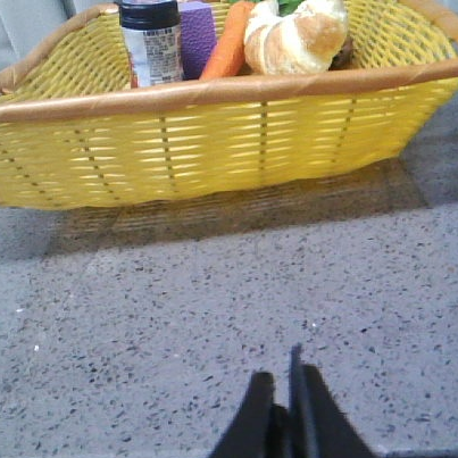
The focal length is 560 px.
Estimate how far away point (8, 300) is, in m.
0.268
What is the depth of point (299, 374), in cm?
11.0
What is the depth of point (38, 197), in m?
0.289
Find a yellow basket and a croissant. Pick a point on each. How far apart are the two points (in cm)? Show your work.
Yellow basket: at (199, 141), depth ≈ 26.2 cm
Croissant: at (297, 39), depth ≈ 43.8 cm
Offset across the image ≈ 12.7 cm
Depth offset = 43.8 − 26.2 = 17.6 cm
Distance = √(offset across the image² + depth offset²) = √(12.7² + 17.6²) = 21.7 cm
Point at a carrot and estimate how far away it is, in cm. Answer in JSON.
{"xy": [225, 43], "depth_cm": 49.7}
